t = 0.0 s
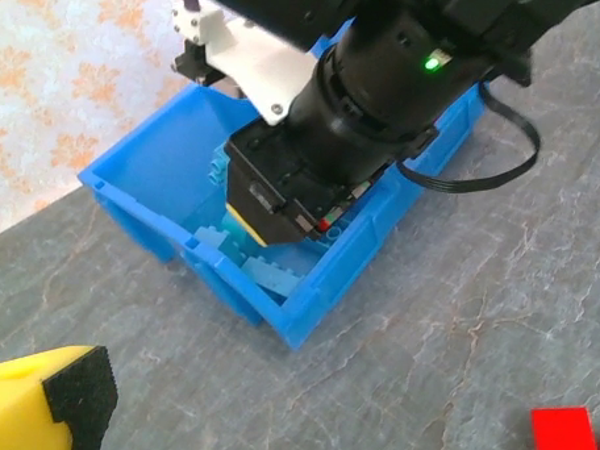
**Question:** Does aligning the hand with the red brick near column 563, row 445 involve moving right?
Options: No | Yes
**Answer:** Yes

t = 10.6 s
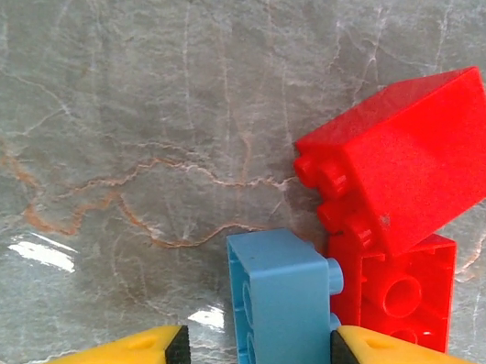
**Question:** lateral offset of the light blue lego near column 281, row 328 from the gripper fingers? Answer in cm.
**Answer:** right by 0.5 cm

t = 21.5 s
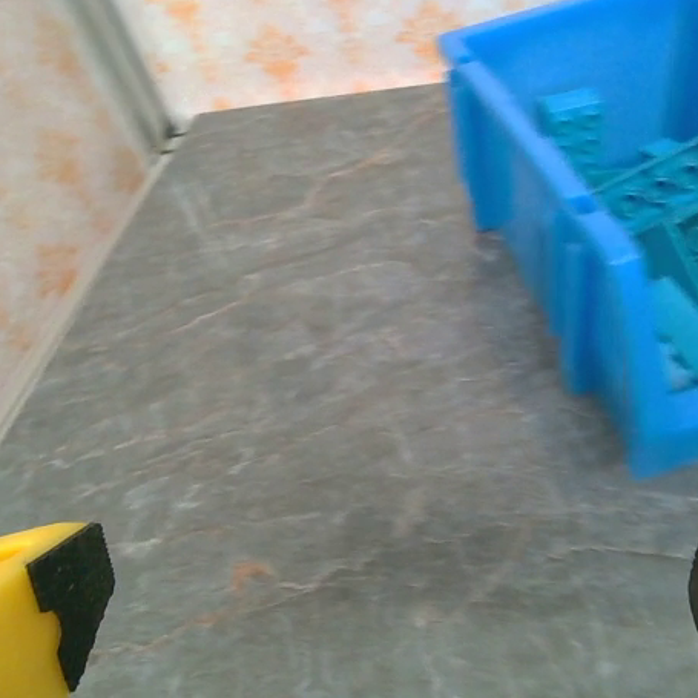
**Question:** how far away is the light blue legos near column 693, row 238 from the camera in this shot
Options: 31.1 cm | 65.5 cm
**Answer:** 31.1 cm

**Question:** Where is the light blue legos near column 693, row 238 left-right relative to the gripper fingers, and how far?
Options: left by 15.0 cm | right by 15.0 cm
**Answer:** right by 15.0 cm

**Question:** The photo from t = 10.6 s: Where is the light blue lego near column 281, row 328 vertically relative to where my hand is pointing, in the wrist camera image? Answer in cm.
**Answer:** up by 1.0 cm

